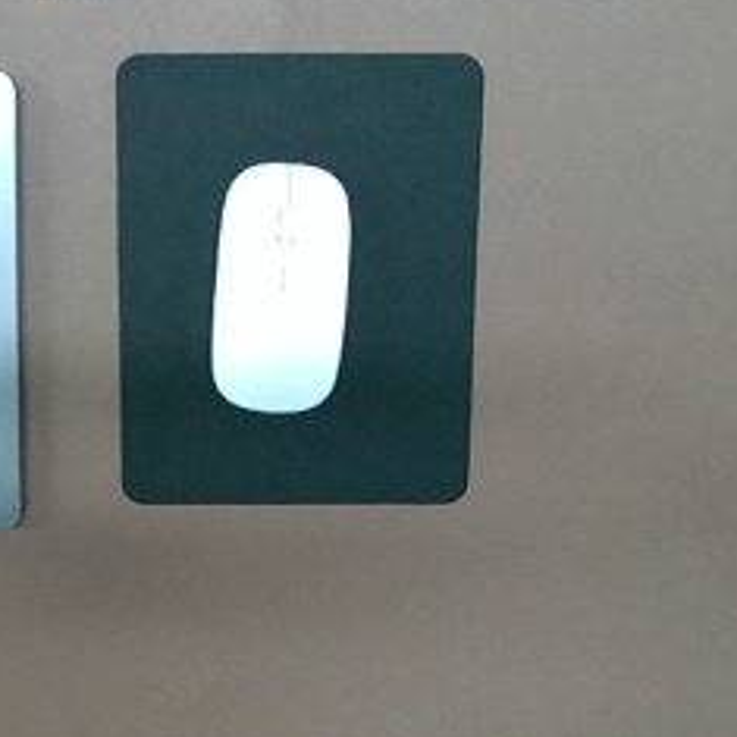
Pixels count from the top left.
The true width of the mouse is 60 millimeters.
